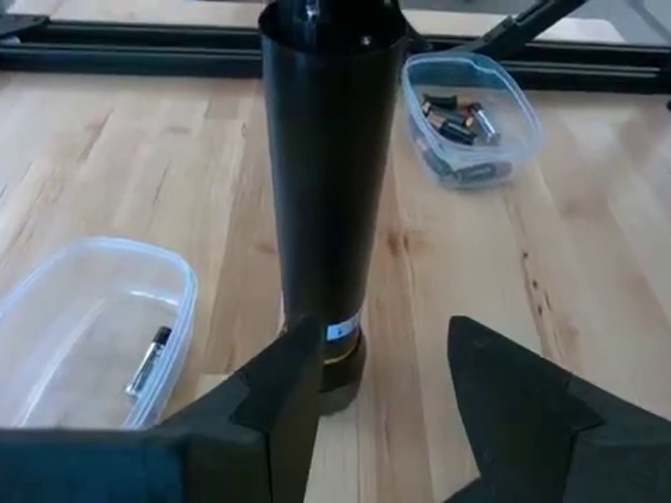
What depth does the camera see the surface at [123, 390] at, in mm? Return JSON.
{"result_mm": 263}

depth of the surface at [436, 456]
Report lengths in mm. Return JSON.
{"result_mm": 244}

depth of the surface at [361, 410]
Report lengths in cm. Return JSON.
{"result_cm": 25.9}

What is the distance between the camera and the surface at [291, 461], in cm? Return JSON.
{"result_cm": 7.1}

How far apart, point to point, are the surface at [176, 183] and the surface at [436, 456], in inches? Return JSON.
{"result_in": 11.1}

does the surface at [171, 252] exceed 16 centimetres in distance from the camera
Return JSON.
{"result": true}

